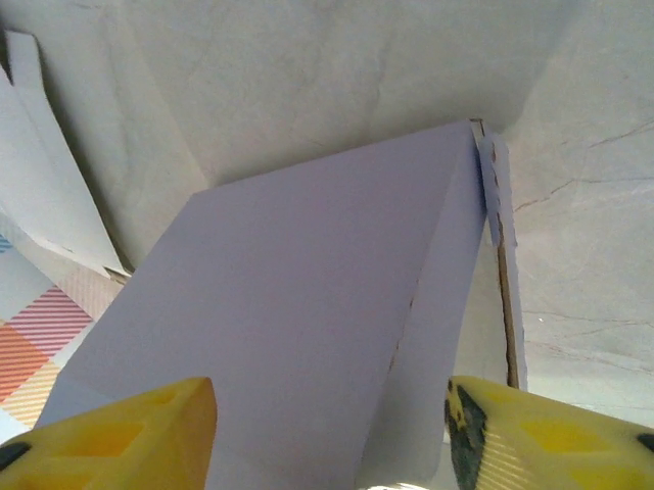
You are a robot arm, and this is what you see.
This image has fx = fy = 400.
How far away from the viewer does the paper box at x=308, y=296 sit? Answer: 0.135 m.
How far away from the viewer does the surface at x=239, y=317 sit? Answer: 0.148 m.
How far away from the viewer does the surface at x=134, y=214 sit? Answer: 0.360 m.
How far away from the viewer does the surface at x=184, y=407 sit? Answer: 0.076 m.
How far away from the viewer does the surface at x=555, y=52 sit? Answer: 0.141 m.
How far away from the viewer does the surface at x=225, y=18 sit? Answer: 0.193 m.
